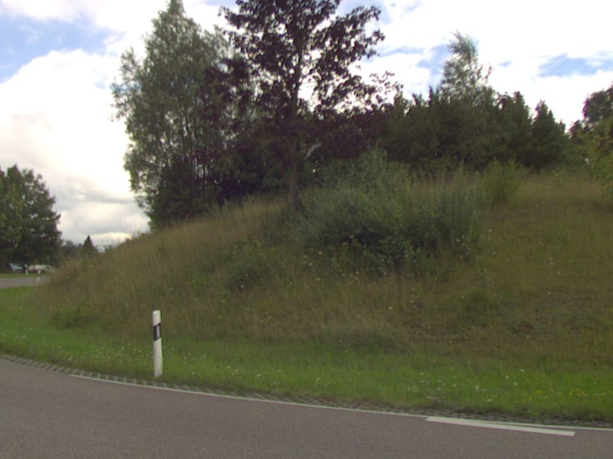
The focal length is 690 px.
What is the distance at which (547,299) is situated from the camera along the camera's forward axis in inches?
556

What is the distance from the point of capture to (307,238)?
57.1 ft

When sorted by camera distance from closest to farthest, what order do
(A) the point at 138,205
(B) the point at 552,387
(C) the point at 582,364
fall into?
(B) the point at 552,387 → (C) the point at 582,364 → (A) the point at 138,205

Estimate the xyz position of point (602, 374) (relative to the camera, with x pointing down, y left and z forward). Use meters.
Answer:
(2.30, -4.74, 11.70)

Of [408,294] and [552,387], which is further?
[408,294]

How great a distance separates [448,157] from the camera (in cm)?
2789

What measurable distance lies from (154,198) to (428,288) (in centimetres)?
1733

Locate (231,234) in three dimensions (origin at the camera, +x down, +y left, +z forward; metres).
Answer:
(0.15, 2.39, 21.52)

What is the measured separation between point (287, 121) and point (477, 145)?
29.5ft

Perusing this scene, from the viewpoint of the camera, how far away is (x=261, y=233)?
19.8 metres

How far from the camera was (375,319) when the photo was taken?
46.0 ft

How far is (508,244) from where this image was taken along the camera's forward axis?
1632 cm

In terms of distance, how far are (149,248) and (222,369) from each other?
1199 centimetres

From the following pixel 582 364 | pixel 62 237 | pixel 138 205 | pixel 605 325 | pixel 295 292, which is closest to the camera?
pixel 582 364

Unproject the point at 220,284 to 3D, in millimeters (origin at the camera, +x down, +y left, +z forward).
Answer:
(1360, 2187, 17181)

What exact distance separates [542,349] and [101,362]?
25.8 feet

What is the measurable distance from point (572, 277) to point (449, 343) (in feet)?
11.4

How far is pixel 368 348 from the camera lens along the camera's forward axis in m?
13.0

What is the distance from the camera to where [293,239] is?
18.9 metres

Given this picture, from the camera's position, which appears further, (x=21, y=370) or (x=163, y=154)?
(x=163, y=154)

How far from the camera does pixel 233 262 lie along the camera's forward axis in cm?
1850

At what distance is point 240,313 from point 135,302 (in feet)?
12.5

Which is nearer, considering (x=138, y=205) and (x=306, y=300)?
(x=306, y=300)
